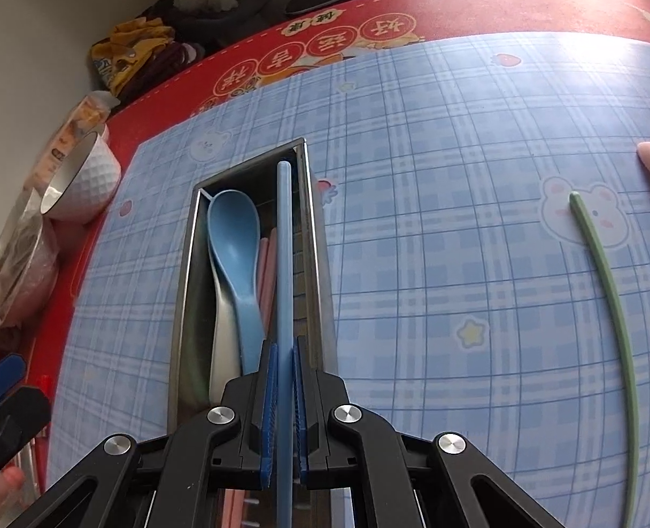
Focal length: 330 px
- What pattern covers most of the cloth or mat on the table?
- Blue and white plaid
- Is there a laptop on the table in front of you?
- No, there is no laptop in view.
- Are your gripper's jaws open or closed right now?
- They are nearly closed, around a thin blue stick.
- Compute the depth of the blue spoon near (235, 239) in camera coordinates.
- Roughly 8.6 inches
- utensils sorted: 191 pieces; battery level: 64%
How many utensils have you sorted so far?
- I have sorted 191 pieces so far.
